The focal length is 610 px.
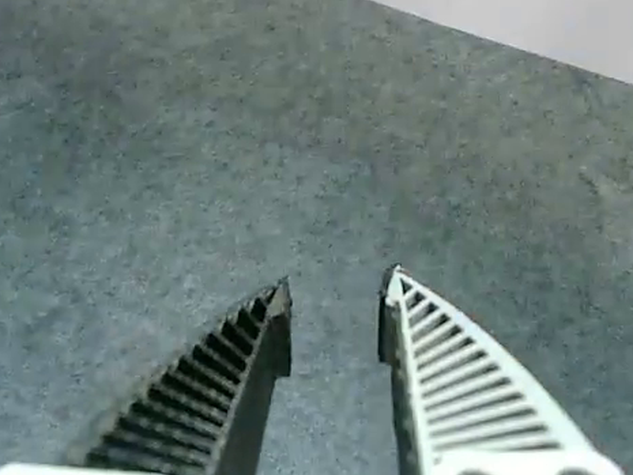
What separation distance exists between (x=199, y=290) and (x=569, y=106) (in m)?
0.241

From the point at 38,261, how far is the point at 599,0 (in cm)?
33.5

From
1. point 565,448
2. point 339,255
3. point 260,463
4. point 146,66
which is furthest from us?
point 146,66

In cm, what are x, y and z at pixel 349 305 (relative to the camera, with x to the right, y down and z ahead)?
(1.7, 3.5, 32.0)

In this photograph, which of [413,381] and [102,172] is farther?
[102,172]

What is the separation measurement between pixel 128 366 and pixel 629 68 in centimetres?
33.5

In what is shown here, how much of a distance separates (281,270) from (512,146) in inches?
6.01

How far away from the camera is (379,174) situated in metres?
0.346

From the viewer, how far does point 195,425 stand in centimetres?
9.2

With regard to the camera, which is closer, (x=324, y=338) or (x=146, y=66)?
(x=324, y=338)

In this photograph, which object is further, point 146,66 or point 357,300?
point 146,66

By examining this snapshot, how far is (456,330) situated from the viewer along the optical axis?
0.109 metres

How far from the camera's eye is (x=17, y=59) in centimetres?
37.2

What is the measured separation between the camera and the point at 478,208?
1.114 feet

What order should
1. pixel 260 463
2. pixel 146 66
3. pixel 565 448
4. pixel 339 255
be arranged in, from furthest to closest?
1. pixel 146 66
2. pixel 339 255
3. pixel 260 463
4. pixel 565 448

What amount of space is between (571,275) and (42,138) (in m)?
0.303

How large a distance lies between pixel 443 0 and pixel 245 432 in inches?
13.27

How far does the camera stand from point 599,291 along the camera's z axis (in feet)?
1.063

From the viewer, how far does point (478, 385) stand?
0.314 ft

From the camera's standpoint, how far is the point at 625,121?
1.184 feet

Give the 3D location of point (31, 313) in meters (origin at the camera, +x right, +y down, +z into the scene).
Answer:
(-0.145, 0.038, 0.318)

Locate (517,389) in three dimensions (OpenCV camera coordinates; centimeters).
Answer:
(3.0, 2.3, 9.4)

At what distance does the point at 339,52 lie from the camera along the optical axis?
0.376 meters
